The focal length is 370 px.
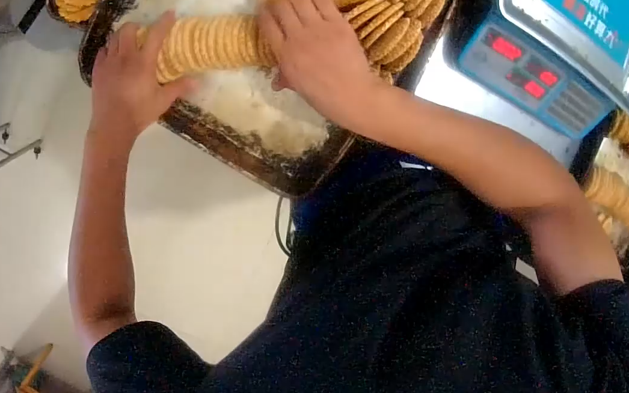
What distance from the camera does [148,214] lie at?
148.1 centimetres

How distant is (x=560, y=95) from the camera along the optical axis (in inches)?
20.67

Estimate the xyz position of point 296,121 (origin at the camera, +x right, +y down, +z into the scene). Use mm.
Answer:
(-25, -106, 520)

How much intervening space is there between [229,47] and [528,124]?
553mm

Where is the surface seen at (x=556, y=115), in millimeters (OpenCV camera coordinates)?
(445, -131, 560)

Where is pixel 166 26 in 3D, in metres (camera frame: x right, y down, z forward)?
(-0.185, -0.215, 0.410)

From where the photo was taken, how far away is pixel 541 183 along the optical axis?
319mm

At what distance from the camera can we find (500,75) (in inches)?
21.42

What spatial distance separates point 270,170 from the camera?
0.55 metres

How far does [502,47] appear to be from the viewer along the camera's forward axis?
0.49m

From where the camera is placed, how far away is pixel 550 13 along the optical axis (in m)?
0.42

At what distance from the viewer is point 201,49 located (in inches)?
16.42

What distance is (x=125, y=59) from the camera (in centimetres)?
38.7
